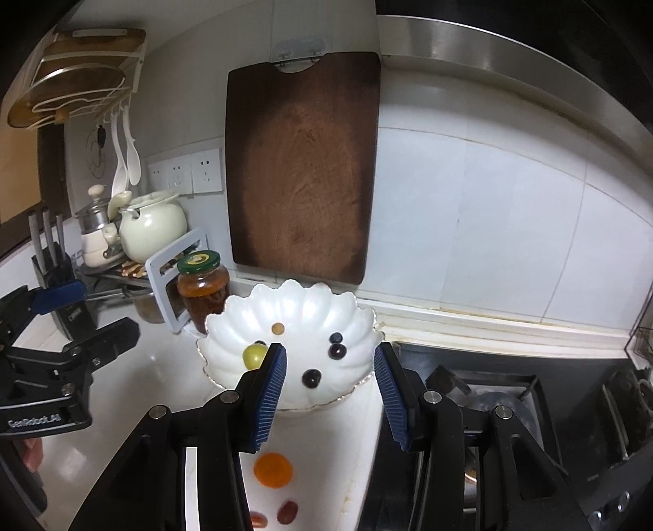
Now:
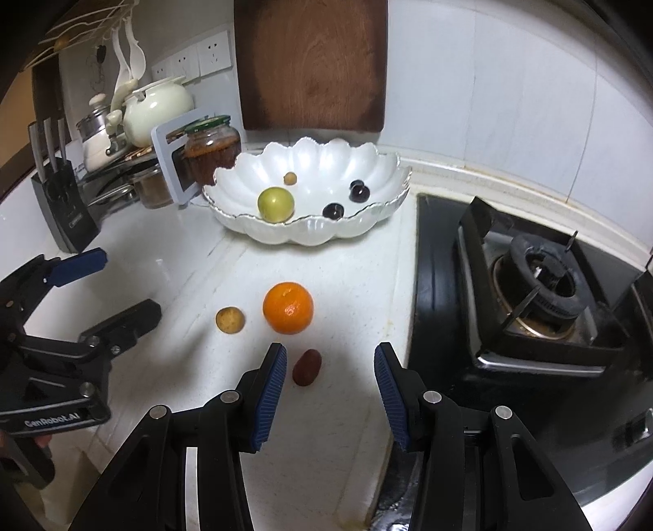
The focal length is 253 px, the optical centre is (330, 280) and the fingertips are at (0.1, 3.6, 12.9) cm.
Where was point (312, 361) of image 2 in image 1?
[290, 510]
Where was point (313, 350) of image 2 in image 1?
[291, 502]
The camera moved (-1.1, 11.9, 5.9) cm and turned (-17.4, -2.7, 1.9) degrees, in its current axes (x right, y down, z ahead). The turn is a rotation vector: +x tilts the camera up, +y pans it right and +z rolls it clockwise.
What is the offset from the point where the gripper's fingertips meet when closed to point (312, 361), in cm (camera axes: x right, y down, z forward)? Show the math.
In image 1: (290, 510)
Lens distortion: too large to triangulate
Depth by eye ~ 19.1 cm
Right of the camera ~ -1.4 cm
Down from the camera ~ 6.3 cm
From the fingertips = (right, down, depth) - fingertips = (-1.4, 6.3, 19.1) - (0.1, 3.6, 12.9) = (-1.5, 2.7, 6.2) cm
Is that point where the fingertips would close? no
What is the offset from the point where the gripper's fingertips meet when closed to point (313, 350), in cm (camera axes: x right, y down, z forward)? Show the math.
In image 1: (291, 502)
Lens distortion: too large to triangulate
Depth by eye ~ 20.0 cm
Right of the camera ~ -1.3 cm
Down from the camera ~ 5.7 cm
From the fingertips = (right, down, depth) - fingertips = (-1.3, 5.7, 20.0) - (0.1, 3.6, 12.9) = (-1.4, 2.1, 7.1) cm
Is that point where the fingertips would close? no
